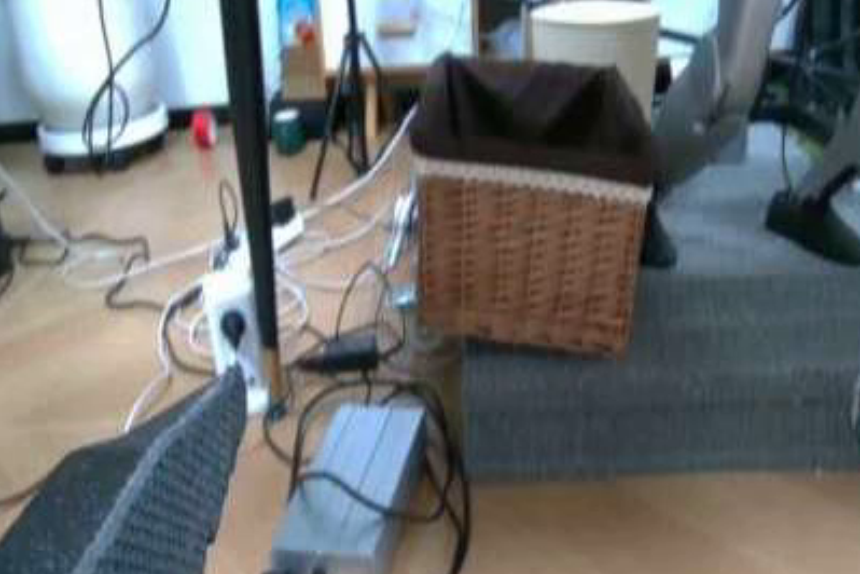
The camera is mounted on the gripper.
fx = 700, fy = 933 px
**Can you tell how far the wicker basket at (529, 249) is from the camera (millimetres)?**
Approx. 904 millimetres.

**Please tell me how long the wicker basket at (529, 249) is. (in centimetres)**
Approx. 28.4 centimetres.

